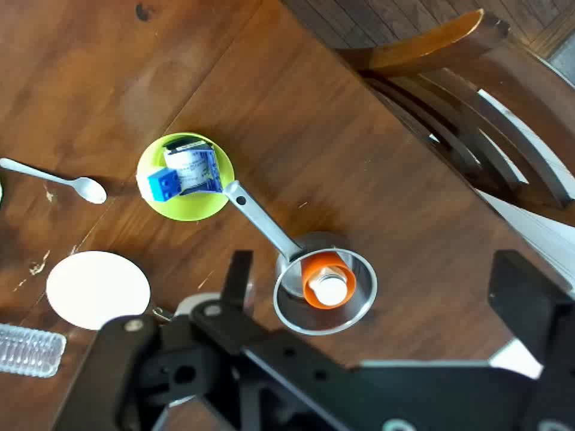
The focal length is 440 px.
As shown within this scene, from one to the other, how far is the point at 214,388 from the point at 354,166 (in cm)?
54.8

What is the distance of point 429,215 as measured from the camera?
700mm

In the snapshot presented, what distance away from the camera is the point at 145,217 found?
24.43 inches

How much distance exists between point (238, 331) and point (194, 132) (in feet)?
1.646

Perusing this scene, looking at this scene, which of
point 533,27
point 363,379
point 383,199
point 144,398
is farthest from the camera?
point 533,27

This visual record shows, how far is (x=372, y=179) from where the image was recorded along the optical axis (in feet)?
2.146

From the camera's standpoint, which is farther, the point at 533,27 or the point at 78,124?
the point at 533,27

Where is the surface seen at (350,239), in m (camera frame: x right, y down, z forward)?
(0.100, 0.038, 0.695)

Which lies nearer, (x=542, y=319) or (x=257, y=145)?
(x=542, y=319)

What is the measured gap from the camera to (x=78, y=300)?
25.65 inches

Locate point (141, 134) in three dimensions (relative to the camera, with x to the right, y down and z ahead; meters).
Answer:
(-0.188, -0.104, 0.568)

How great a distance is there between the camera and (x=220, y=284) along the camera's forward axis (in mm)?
693

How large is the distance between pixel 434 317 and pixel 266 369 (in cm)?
78.4

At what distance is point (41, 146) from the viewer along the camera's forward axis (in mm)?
554

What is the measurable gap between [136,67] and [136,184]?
153 mm

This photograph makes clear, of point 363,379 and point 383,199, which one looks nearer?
point 363,379

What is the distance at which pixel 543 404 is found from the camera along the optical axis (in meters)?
0.075

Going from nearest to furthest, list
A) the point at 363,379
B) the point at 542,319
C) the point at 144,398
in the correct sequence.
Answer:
the point at 363,379
the point at 144,398
the point at 542,319

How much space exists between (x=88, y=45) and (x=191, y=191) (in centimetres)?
20.5

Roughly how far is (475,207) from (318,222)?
0.848 feet

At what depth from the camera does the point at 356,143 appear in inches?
24.52

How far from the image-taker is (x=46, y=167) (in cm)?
56.7

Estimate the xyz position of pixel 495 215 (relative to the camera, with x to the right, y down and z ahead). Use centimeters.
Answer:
(34.1, 0.1, 72.1)
